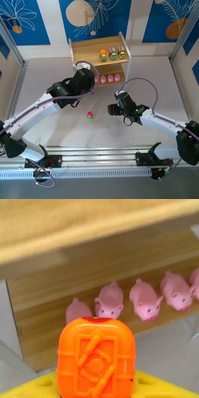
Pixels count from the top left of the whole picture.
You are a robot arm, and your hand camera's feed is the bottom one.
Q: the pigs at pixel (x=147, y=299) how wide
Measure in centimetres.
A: about 4.0 centimeters
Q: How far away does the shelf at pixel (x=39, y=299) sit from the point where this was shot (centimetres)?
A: about 27.9 centimeters
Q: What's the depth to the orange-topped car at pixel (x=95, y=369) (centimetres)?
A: about 6.6 centimeters
